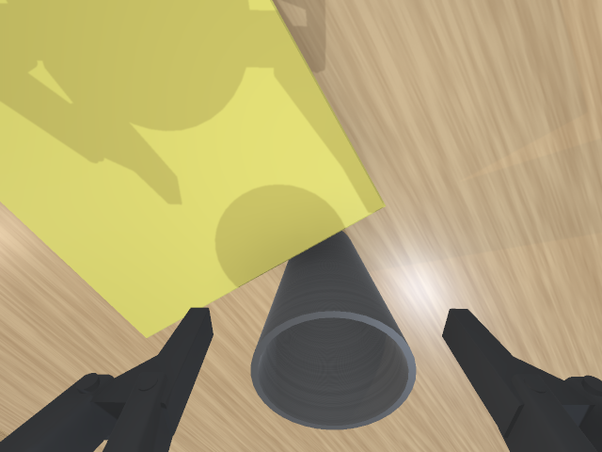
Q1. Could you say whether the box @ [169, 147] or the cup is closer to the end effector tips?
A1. cup

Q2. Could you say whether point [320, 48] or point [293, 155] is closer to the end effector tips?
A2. point [293, 155]

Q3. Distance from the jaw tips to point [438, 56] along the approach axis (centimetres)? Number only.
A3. 10.8

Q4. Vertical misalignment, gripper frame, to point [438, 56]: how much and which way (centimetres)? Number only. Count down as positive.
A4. -10.0

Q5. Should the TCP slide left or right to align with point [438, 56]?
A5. right

